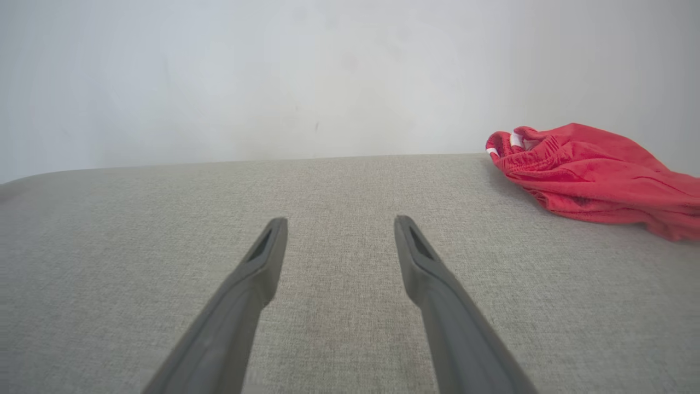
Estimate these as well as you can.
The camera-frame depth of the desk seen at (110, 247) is 21.6cm.
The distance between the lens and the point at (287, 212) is 24.4cm.
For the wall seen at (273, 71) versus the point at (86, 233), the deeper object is the wall seen at (273, 71).
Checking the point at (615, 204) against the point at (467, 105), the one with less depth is the point at (615, 204).
